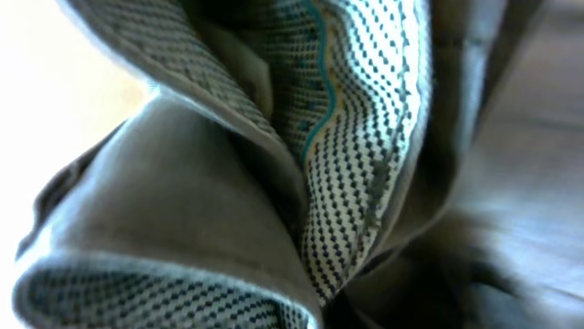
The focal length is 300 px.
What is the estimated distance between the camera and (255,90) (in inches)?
5.04

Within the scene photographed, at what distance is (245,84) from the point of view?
0.422ft
